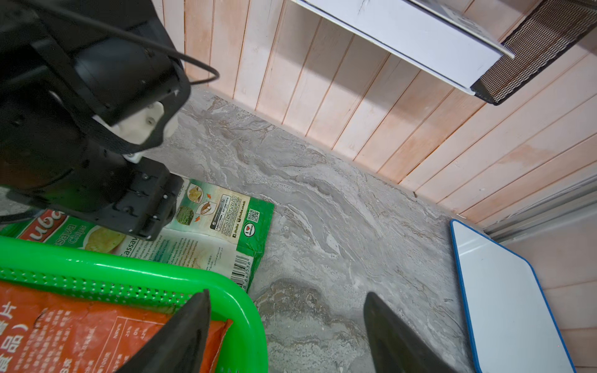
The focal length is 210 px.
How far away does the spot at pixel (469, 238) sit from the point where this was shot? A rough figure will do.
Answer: 48 cm
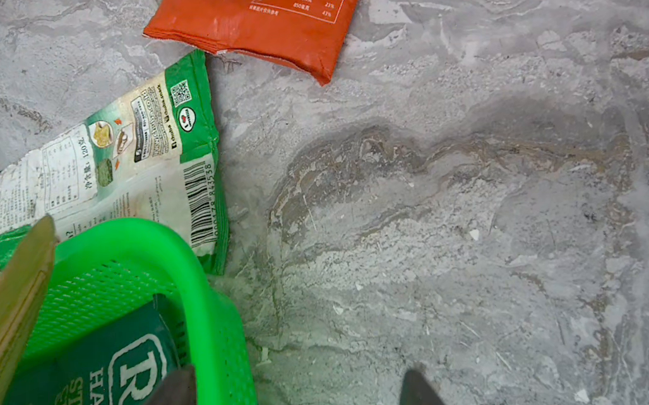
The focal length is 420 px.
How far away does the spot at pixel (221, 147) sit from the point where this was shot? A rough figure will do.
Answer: 34 cm
